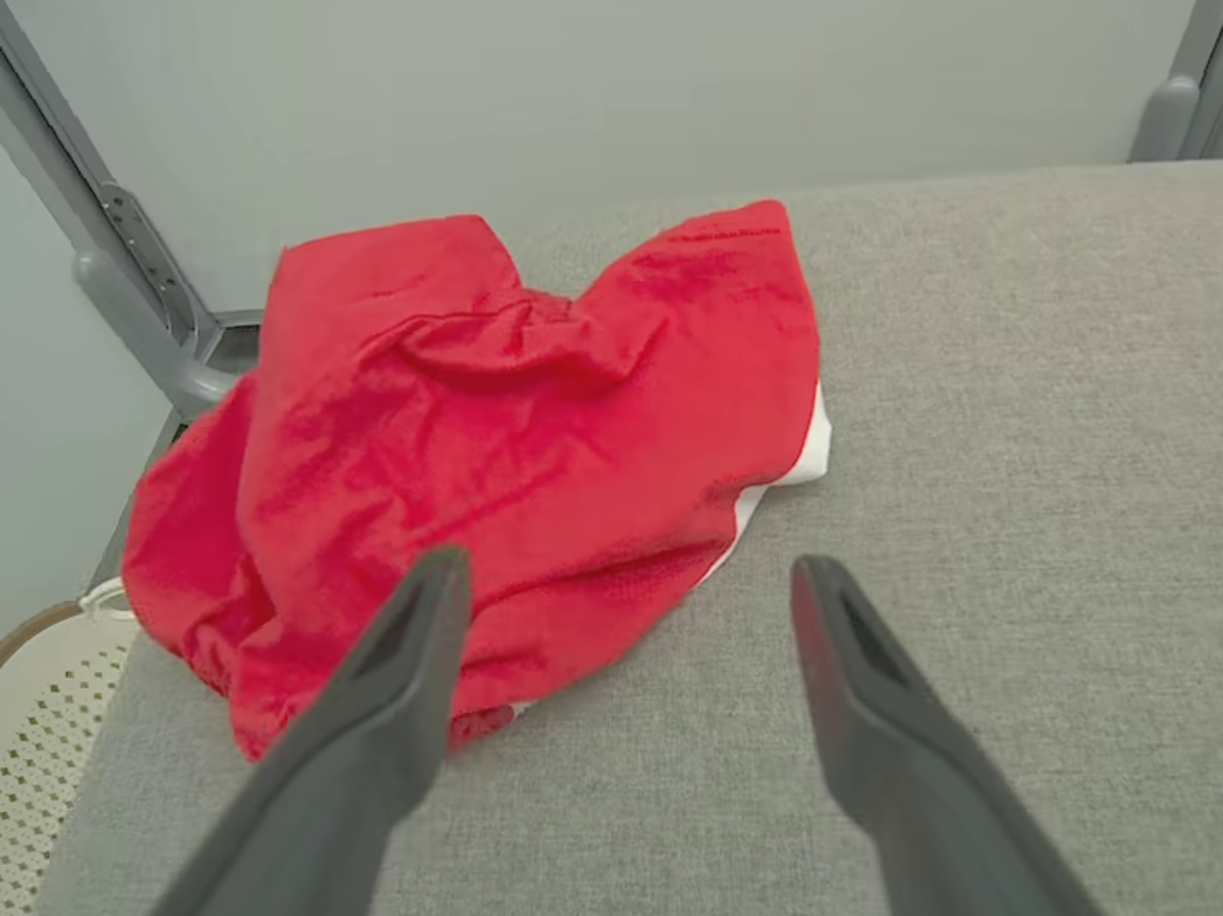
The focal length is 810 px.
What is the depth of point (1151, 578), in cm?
23.5
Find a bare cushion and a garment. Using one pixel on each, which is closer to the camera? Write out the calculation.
Bare cushion: at (1197, 547), depth ~ 23.9 cm
Garment: at (507, 429), depth ~ 27.7 cm
Comparison: 23.9 < 27.7
Answer: bare cushion
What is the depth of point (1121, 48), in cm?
63.8
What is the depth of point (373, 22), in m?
0.66
